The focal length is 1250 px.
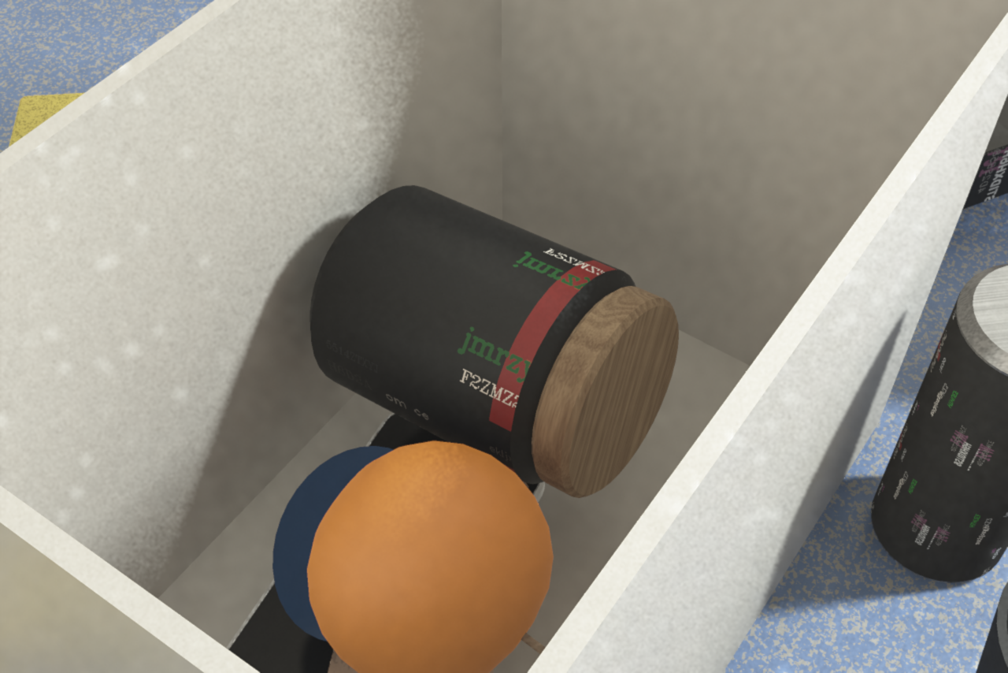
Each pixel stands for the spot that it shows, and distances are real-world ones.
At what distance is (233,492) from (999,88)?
0.315m

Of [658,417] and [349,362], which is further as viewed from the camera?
[658,417]

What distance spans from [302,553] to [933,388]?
0.226 meters

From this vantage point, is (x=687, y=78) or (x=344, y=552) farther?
(x=687, y=78)

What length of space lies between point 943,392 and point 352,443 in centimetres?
24.0

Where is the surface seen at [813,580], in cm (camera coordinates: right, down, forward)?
(12.2, 9.6, 49.3)

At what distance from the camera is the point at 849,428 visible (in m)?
0.454

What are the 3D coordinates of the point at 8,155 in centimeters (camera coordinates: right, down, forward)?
(-12.9, -4.7, 32.6)

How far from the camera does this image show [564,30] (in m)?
0.490

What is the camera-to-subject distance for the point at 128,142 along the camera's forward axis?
1.170 ft

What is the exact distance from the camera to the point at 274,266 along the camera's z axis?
1.472ft

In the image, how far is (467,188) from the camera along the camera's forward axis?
54.9 centimetres

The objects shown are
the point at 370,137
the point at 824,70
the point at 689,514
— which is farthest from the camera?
the point at 370,137

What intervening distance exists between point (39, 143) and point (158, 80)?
4.2 centimetres

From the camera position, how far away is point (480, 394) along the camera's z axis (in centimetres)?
41.3

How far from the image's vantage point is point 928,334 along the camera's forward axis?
0.572 m

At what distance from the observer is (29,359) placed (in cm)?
36.3
